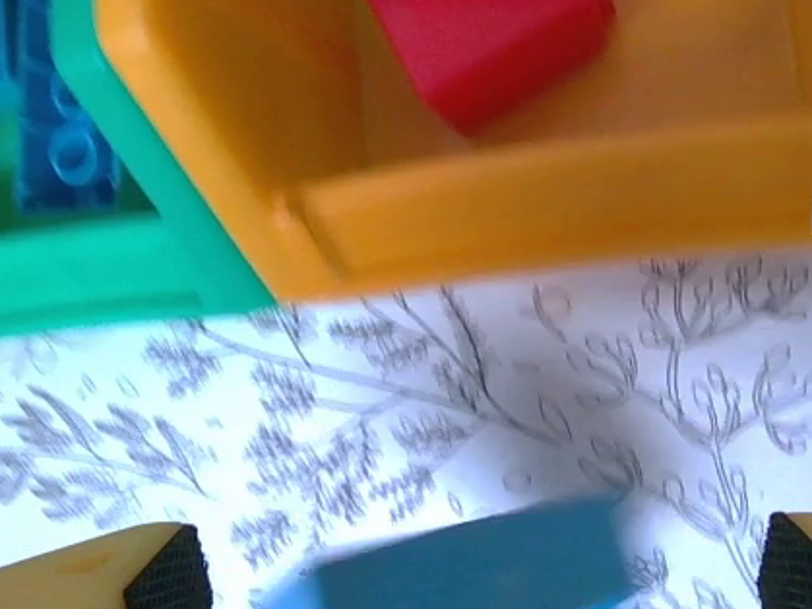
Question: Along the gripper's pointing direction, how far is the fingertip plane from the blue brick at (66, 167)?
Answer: Looks like 0.109 metres.

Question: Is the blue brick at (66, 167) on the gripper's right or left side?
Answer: Confirmed: left.

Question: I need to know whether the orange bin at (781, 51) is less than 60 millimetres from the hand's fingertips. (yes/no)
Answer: no

